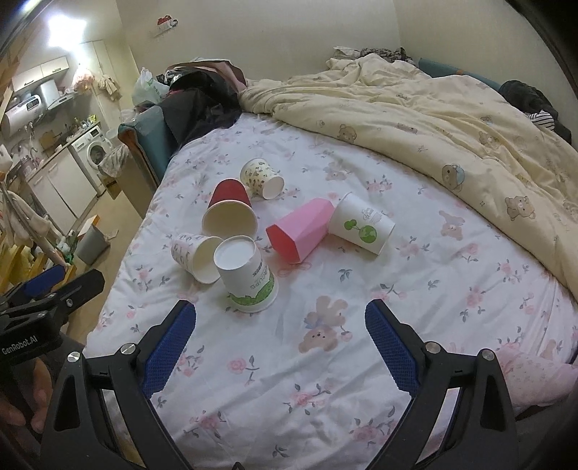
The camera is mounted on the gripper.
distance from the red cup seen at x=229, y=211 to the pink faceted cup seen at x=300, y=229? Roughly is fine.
11 centimetres
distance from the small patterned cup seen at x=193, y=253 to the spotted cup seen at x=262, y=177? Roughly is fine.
21 centimetres
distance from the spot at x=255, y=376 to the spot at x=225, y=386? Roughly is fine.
4 centimetres
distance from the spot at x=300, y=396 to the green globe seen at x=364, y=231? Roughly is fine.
22 centimetres
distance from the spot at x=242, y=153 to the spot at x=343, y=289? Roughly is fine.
48 centimetres
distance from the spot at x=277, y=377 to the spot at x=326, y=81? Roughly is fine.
130 centimetres
